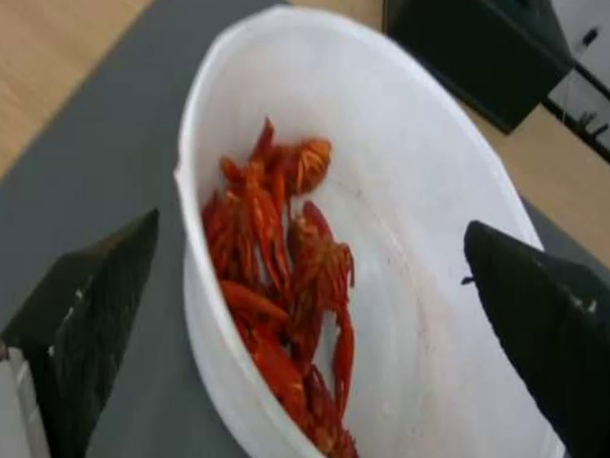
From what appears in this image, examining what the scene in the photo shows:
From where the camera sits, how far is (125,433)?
19.2 centimetres

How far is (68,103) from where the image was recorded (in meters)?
0.25

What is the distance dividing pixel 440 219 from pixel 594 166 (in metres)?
0.48

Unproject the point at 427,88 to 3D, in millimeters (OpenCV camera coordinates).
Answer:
(85, -73, 283)

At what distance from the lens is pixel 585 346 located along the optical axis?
0.08m

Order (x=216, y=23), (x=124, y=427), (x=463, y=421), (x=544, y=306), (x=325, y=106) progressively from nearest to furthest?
1. (x=544, y=306)
2. (x=124, y=427)
3. (x=463, y=421)
4. (x=325, y=106)
5. (x=216, y=23)

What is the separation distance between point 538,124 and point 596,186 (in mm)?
108

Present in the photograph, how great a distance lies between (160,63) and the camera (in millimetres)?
302

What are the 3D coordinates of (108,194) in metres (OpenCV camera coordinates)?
(-0.122, -0.016, 0.238)

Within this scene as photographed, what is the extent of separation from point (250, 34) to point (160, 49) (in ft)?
0.41

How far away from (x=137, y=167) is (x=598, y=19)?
3135mm

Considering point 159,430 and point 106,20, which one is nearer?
point 159,430

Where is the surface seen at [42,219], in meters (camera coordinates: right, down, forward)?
(-0.148, -0.004, 0.214)

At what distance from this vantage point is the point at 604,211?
57.7 centimetres

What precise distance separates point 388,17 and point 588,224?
32.9cm

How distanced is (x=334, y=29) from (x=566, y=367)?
214mm

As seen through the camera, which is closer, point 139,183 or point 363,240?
point 139,183

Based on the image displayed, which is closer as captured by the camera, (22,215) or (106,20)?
(22,215)

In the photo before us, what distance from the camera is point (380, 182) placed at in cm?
30.9

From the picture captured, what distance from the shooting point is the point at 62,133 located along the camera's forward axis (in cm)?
24.0

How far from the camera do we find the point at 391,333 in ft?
0.96

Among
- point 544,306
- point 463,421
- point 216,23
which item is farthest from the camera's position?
point 216,23

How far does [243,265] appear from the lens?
23.0 centimetres
